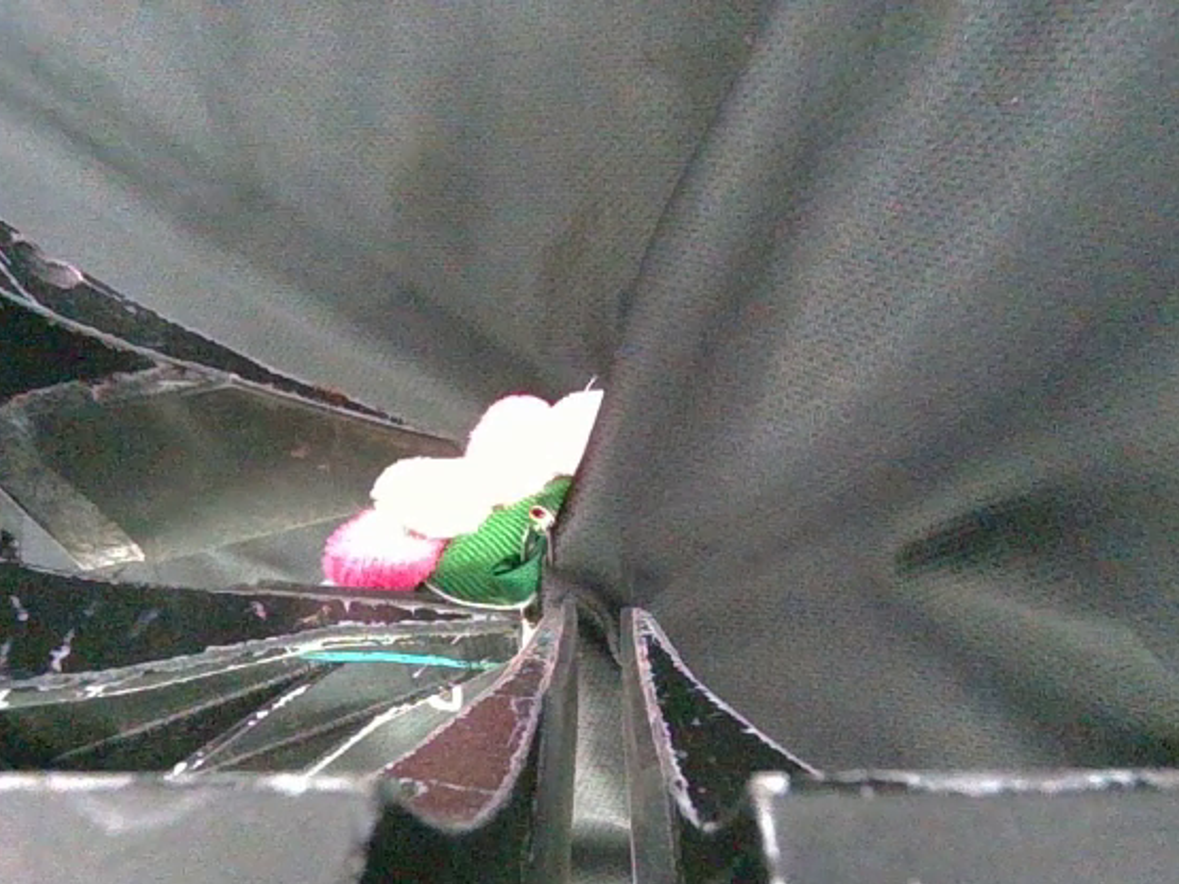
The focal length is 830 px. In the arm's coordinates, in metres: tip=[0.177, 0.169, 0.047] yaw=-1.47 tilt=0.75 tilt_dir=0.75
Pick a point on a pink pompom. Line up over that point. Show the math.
Pink pompom: at (370, 551)
Going straight down, the gripper lands at: (608, 620)
Error right in the picture ≈ -0.031 m
Error up in the picture ≈ 0.016 m
Picture right, in the arm's axes = (cos(yaw), sin(yaw)) = (cos(-1.47), sin(-1.47)) = (0.101, -0.995)
Picture up, in the arm's axes = (-sin(yaw), cos(yaw)) = (0.995, 0.101)
Move = error right * picture right + error up * picture up = -0.031 * (0.101, -0.995) + 0.016 * (0.995, 0.101) = (0.013, 0.032) m
Goal = tip + move = (0.177, 0.169) + (0.013, 0.032) = (0.190, 0.201) m
Distance to move = sqrt(0.013^2 + 0.032^2) = 0.035 m
Already lined up (within 0.02 m)? 0.035 >= 0.02, so no
